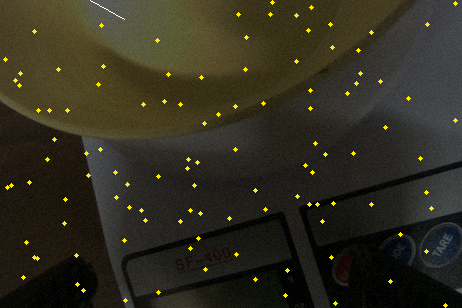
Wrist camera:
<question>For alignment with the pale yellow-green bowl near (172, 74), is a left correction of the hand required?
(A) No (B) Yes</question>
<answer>B</answer>
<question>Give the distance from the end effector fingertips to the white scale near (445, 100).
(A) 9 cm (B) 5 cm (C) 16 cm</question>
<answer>A</answer>
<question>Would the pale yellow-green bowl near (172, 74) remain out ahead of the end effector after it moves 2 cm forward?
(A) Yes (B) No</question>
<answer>A</answer>
